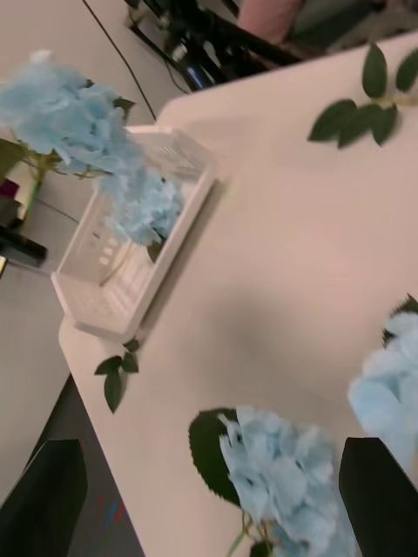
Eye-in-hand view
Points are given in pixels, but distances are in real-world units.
Measure how far the spot at pixel column 373, row 298 and the spot at pixel column 293, row 98 are from each other. No need to be exact.

Roughly 14 inches

How far does the spot at pixel column 293, row 98 lie from the point of view of this shot? No need to be exact.

Roughly 21 inches

For this image, is the spot at pixel column 44, row 377 less than 200 inches away from the camera? Yes or no?

Yes

I want to know how far the spot at pixel column 122, row 404 is from the spot at pixel column 44, row 377. No need to be exact.

Roughly 88 inches

The spot at pixel column 40, row 351 is how far from the spot at pixel column 131, row 78? No need to be exact.

Roughly 77 inches

What depth does the camera see the spot at pixel column 127, row 480 at? No need to be exact.

Roughly 20 inches

